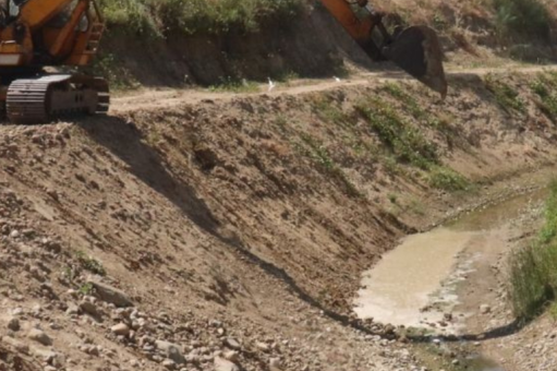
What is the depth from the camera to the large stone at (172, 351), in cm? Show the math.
Edges: (155, 342), (185, 359)
True size parallel to the image plane ≈ 38.6 cm
Apparent size = √((185 − 155)² + (359 − 342)²) = 34 px
Focal length ≈ 1090 px
Distance = focal length × true size ÷ apparent size = 1090 × 38.6 ÷ 34 = 1237.5 cm
